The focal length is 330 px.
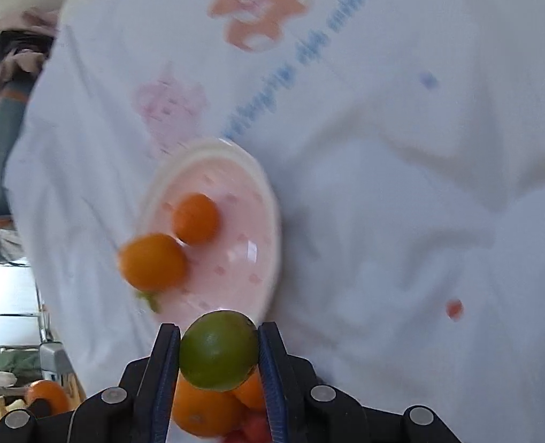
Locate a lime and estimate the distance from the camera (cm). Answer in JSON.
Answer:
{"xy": [219, 351], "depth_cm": 11.5}

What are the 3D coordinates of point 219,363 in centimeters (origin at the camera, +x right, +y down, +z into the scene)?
(-1.9, 5.3, 11.4)

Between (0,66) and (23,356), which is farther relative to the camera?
(23,356)

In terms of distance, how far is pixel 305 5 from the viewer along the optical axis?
0.807 ft

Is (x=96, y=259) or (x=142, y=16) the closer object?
(x=96, y=259)

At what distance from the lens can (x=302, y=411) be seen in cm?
7.2

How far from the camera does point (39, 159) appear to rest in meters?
0.50

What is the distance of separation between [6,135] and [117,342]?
1.961ft

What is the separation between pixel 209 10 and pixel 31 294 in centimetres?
270.0

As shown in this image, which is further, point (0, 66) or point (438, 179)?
point (0, 66)

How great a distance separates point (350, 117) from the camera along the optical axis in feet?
0.70

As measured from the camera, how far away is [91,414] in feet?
0.20

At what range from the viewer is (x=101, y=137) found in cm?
43.2

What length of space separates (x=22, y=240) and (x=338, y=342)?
1.806 feet

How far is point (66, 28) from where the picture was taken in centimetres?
59.0

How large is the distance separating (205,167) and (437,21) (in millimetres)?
234

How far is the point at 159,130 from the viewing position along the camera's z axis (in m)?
0.37

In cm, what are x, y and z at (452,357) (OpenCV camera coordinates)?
(10.1, 6.9, 14.9)
